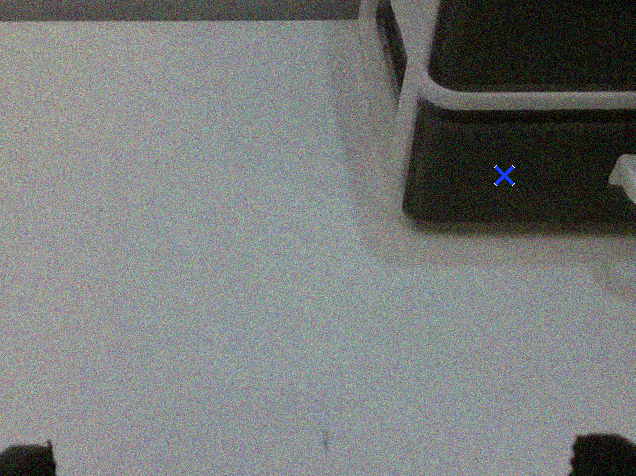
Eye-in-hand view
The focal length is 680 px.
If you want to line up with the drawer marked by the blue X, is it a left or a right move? right
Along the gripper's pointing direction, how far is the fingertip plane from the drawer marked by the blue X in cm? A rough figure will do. 31 cm
